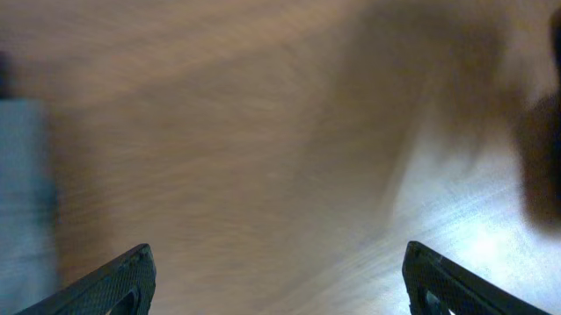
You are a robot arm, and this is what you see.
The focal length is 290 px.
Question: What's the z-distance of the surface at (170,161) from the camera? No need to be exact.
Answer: ~26 cm

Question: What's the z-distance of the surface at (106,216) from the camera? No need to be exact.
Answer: ~25 cm

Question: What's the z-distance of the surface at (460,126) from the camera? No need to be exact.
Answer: ~32 cm

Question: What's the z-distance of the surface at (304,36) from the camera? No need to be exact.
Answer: ~30 cm

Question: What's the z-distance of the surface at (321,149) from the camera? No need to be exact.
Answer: ~29 cm

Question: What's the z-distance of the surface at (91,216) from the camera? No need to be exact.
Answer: ~25 cm

